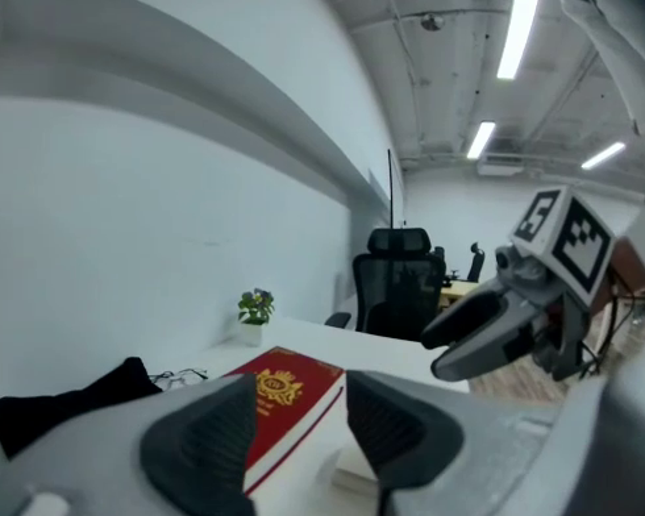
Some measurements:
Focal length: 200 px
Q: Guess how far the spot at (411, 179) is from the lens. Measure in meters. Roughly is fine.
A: Roughly 4.17 m
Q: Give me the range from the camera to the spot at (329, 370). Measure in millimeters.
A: Roughly 314 mm
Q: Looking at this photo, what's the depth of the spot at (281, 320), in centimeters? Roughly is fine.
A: Roughly 68 cm
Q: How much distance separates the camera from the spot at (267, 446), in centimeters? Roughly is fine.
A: Roughly 15 cm
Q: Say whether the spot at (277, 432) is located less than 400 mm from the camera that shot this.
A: Yep
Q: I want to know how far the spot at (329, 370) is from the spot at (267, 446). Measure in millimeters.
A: Roughly 178 mm
